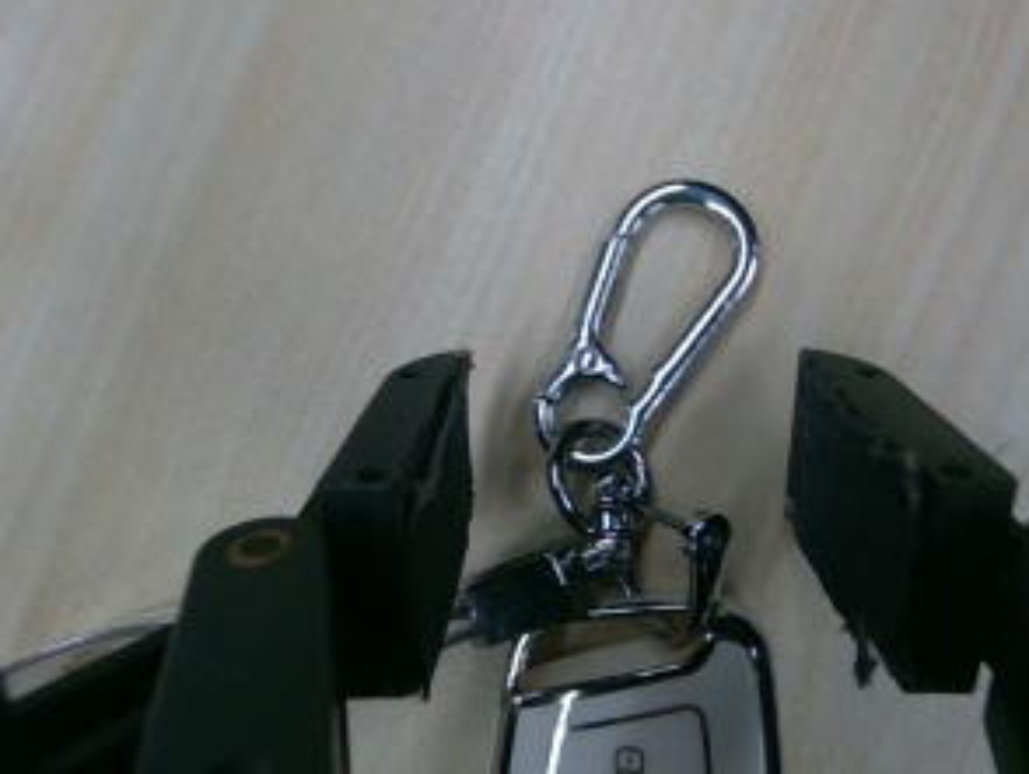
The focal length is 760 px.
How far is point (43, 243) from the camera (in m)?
0.128
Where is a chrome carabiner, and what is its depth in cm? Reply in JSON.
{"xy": [586, 365], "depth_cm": 11.4}
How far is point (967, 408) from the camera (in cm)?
11.0
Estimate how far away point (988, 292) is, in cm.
11.1
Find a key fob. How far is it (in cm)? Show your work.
Location: (673, 716)
Edge pixels: (509, 693), (771, 693)
Size in the image = 771 - 509 = 262 px
Real size ≈ 3.4 cm
Depth = focal length · real size / size in the image = 760 · 3.4 / 262 = 9.9 cm
